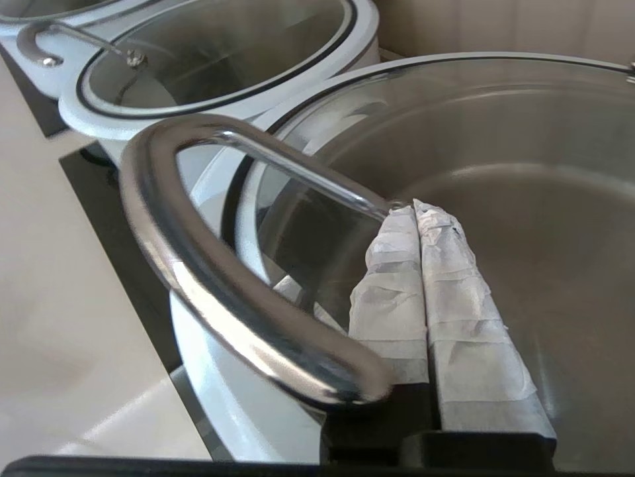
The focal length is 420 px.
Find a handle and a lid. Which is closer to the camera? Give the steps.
Handle: at (35, 53), depth ≈ 34.7 cm
Lid: at (223, 47), depth ≈ 55.1 cm
Comparison: 34.7 < 55.1
Closer: handle
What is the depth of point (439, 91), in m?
0.302
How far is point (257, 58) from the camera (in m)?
0.532
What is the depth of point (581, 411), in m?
0.225
